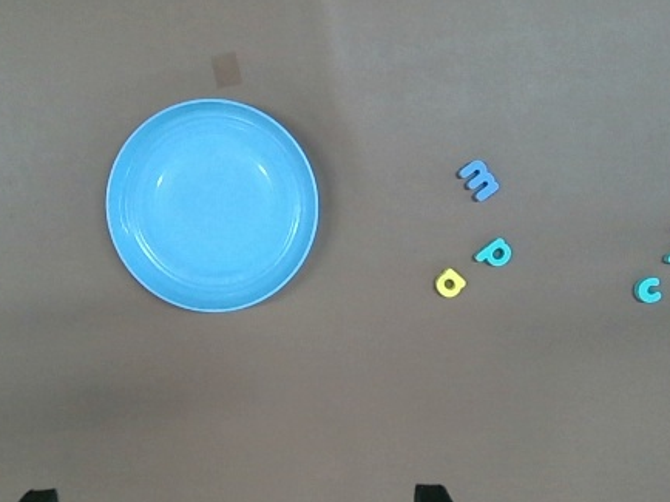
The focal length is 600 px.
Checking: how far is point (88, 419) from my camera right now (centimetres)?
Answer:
approximately 59.0 centimetres
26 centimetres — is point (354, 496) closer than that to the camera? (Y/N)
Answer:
N
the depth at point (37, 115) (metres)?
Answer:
approximately 0.548 metres
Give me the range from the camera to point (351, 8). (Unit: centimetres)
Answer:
approximately 56.1 centimetres
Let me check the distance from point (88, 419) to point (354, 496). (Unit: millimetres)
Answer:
approximately 289 millimetres
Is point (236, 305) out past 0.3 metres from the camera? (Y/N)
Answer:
Y
